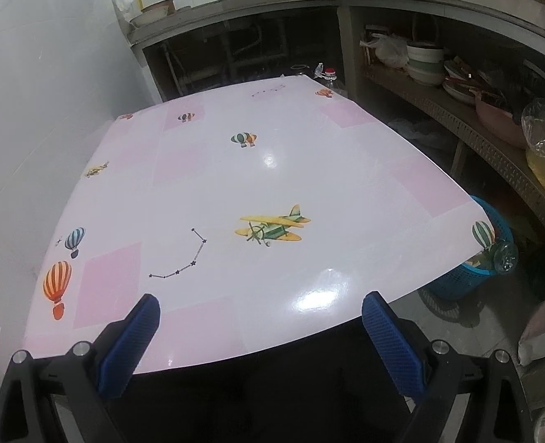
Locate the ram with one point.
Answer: not in this picture
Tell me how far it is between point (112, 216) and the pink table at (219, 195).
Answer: approx. 16.5 centimeters
